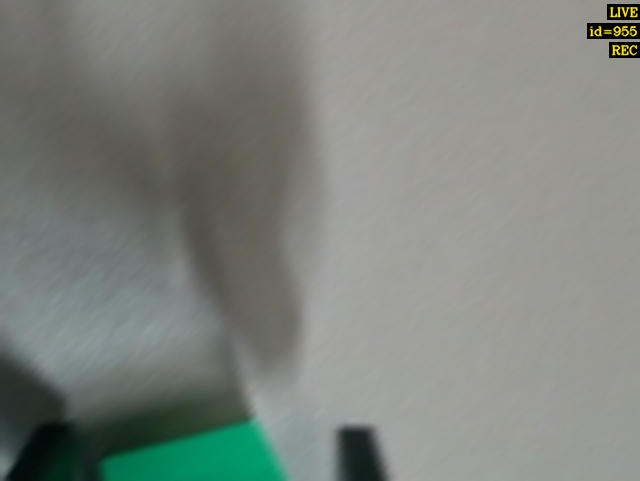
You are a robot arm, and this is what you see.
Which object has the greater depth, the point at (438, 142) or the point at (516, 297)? the point at (516, 297)
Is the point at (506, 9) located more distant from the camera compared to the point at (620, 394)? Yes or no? no
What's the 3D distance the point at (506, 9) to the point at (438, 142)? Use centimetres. 2.8 cm
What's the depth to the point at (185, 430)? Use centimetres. 16.4 cm
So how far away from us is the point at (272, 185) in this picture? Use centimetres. 14.7 cm
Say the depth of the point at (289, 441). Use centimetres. 17.7 cm
